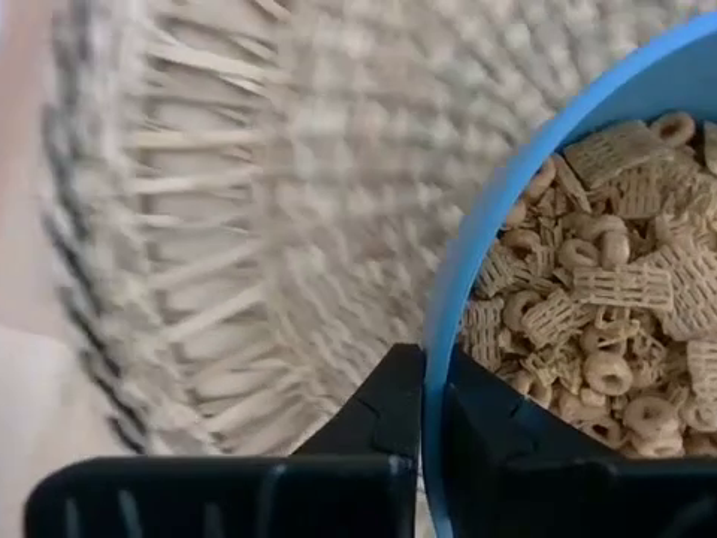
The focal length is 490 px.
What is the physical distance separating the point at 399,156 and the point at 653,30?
0.102 metres

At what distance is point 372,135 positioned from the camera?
164 millimetres

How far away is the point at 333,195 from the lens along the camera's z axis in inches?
6.48

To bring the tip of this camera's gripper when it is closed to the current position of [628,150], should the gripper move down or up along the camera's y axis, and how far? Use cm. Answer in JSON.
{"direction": "up", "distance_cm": 4.7}

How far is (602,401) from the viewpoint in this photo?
11.1 centimetres

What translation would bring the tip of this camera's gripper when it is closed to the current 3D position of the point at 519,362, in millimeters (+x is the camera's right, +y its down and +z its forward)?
(22, 3, 5)

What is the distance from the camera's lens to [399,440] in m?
0.063

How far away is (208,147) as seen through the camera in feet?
0.528

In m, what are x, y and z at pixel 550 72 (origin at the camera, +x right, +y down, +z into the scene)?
(0.067, -0.068, 0.166)

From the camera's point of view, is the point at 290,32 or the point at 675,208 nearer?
the point at 675,208

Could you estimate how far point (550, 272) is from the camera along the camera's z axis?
0.112 meters

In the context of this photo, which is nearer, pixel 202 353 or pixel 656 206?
pixel 656 206

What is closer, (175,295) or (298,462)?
(298,462)

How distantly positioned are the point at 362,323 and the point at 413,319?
0.018 metres

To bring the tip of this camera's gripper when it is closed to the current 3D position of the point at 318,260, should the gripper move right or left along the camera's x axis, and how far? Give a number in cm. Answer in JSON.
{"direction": "left", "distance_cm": 2.9}

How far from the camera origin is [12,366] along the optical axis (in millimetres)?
168

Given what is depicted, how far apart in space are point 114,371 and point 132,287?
29mm

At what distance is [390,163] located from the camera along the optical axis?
16.5 cm

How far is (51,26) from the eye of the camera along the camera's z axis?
0.518ft

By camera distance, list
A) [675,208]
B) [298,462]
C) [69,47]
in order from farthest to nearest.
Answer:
[69,47], [675,208], [298,462]

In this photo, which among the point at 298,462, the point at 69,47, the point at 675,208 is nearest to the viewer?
the point at 298,462

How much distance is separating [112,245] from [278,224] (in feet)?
0.177

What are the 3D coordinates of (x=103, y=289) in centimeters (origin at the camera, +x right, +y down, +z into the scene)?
(-8.3, 0.7, 16.4)

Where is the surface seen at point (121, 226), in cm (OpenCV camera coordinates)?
(-7.7, -1.4, 16.2)

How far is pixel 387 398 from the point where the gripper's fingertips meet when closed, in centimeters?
3.5

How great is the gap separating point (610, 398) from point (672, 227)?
0.042 m

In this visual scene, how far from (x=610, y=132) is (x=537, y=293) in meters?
0.042
